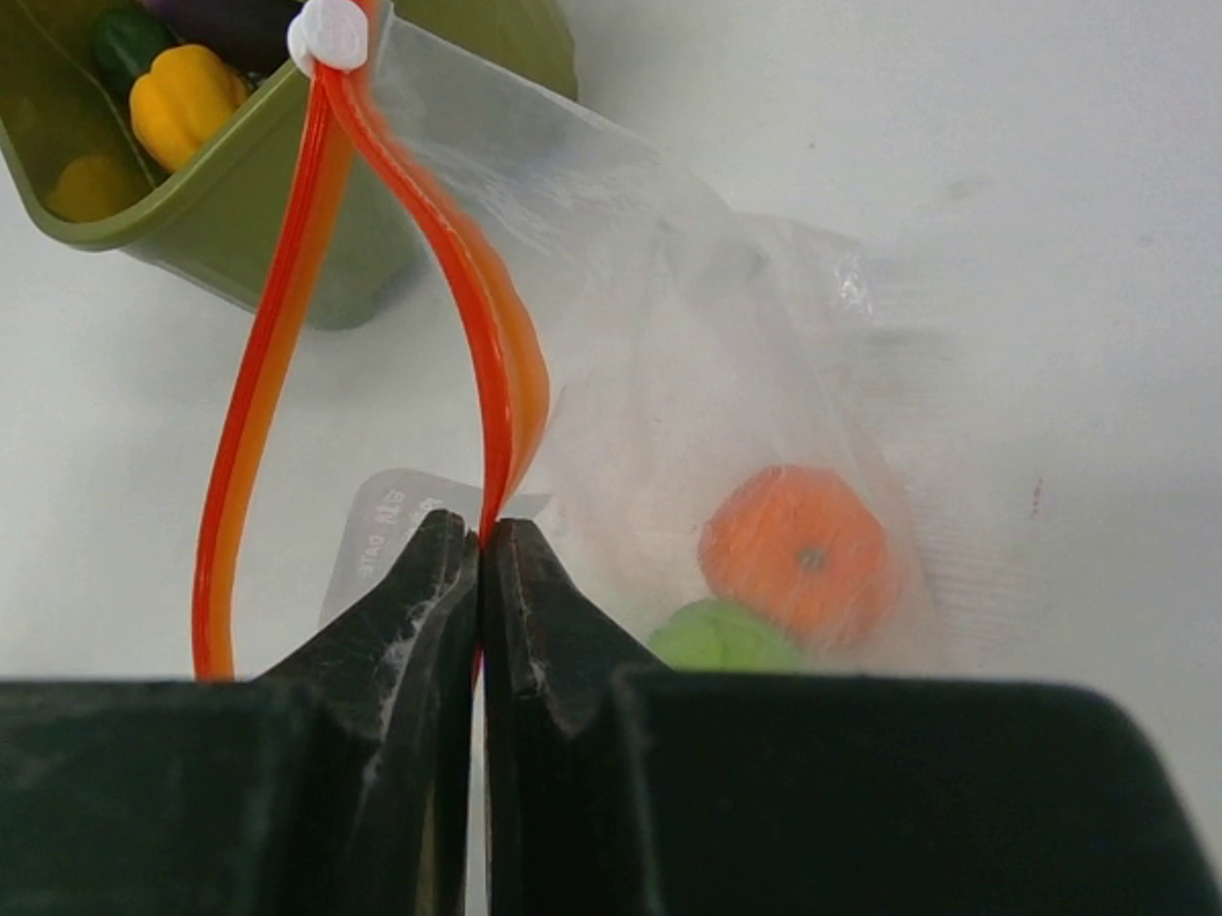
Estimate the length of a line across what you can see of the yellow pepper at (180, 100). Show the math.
Physical size ≈ 6.7 cm
Edge pixels: (141, 139), (219, 62)
Size in the image = sqrt((219 - 141)^2 + (139 - 62)^2) = 110 px
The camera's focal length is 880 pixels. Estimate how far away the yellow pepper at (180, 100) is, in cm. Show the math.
Distance from the camera = focal length * physical size / size in the image = 880 * 6.7 / 110 = 53.6 cm
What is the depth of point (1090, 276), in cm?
35.3
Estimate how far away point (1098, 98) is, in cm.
37.1
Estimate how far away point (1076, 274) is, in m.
0.356
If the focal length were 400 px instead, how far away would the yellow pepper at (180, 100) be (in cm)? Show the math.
Distance from the camera = focal length * physical size / size in the image = 400 * 6.7 / 110 = 24.4 cm
